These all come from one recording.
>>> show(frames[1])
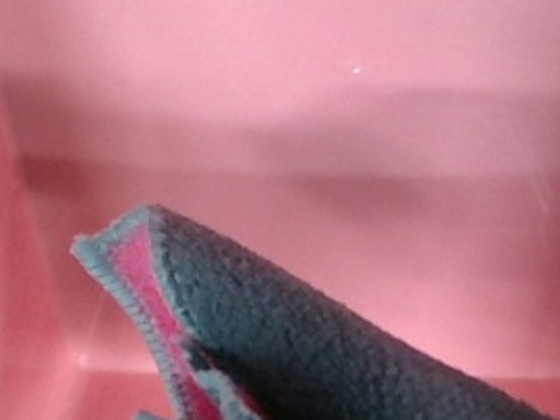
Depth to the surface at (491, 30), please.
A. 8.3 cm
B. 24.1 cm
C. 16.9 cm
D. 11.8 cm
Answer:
B. 24.1 cm
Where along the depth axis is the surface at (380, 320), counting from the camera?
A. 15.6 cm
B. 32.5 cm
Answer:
B. 32.5 cm
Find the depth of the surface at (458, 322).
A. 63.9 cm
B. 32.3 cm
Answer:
B. 32.3 cm
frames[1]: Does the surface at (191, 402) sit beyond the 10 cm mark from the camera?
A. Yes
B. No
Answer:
A. Yes
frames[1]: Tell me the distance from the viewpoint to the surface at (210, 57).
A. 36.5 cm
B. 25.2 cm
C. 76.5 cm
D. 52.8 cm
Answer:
B. 25.2 cm
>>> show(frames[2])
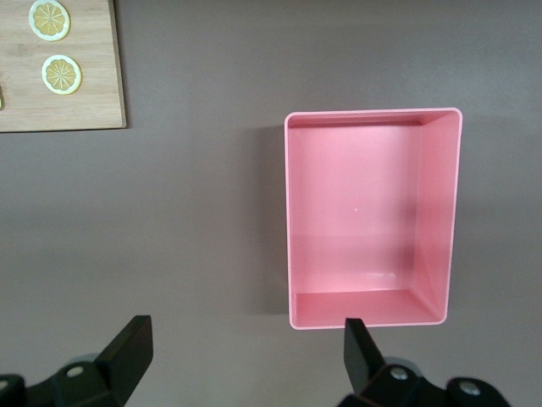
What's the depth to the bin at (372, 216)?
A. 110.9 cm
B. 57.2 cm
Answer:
B. 57.2 cm
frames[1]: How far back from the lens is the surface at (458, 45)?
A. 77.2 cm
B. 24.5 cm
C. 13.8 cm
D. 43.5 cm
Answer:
B. 24.5 cm
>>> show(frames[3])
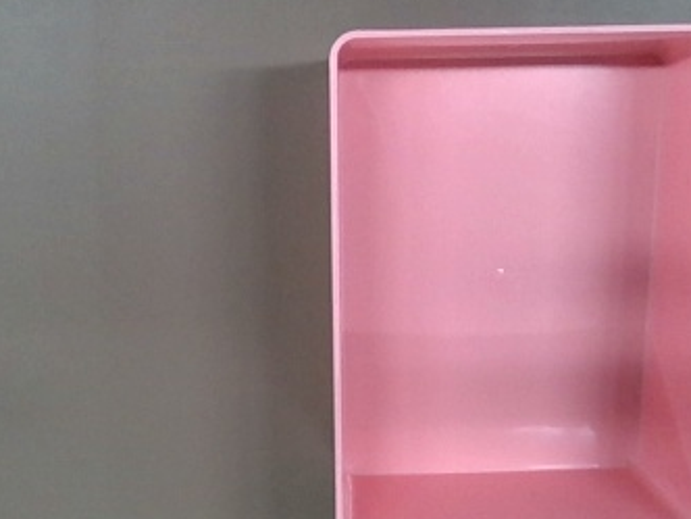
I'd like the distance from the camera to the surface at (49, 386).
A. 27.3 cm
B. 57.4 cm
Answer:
B. 57.4 cm
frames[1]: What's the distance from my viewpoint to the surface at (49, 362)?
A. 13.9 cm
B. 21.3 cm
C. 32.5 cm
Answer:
C. 32.5 cm
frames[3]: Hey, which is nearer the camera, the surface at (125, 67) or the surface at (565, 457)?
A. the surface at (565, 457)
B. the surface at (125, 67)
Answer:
B. the surface at (125, 67)
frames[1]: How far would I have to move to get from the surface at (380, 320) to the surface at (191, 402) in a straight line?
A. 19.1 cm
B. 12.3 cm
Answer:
A. 19.1 cm
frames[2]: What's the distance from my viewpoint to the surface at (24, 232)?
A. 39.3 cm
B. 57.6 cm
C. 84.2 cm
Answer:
B. 57.6 cm
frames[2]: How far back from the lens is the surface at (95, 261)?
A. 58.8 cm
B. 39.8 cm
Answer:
A. 58.8 cm
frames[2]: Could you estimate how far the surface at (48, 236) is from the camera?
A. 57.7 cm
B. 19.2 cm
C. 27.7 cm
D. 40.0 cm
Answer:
A. 57.7 cm
